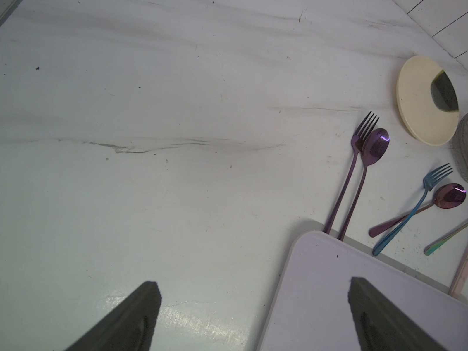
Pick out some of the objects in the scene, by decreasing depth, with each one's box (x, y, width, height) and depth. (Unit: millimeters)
- cream plate: [397, 56, 62, 90], 357 mm
- blue fork: [372, 163, 81, 93], 348 mm
- purple spoon: [369, 183, 97, 54], 338 mm
- purple fork: [324, 111, 55, 123], 310 mm
- purple spoon: [338, 128, 52, 113], 294 mm

